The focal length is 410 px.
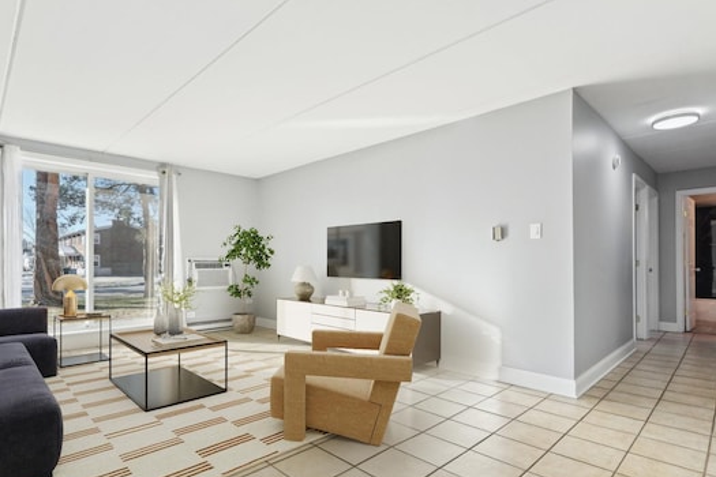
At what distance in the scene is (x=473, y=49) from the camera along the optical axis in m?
2.96

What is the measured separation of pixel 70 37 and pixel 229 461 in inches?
113

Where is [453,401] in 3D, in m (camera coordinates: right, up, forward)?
(0.78, -1.36, 3.40)

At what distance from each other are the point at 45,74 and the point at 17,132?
6.61ft

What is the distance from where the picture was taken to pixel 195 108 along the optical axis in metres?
3.87

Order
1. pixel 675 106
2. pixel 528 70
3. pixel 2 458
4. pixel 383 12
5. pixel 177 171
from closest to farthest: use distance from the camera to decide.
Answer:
pixel 2 458
pixel 383 12
pixel 528 70
pixel 675 106
pixel 177 171

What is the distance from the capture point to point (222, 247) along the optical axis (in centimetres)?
657

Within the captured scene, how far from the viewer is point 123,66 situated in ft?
9.80

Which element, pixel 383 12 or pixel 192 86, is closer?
pixel 383 12

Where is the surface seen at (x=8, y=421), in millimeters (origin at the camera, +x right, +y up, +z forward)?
(-1760, -924, 1890)

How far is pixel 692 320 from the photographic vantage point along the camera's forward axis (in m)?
7.29

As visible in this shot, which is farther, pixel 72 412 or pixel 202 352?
pixel 202 352

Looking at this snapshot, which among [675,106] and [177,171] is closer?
[675,106]

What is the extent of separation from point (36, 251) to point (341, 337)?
432 cm

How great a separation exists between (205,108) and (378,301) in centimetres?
294

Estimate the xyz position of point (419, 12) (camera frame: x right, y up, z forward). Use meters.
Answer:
(0.35, 1.32, 2.50)

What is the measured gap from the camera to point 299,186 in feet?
20.9

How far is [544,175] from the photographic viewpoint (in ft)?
12.5

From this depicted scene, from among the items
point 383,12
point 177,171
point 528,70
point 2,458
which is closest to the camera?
point 2,458

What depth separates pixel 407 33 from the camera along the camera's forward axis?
8.92 feet

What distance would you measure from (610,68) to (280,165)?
4.31 meters

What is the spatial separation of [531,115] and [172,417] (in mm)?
3947

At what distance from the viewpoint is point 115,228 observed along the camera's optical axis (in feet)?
18.4
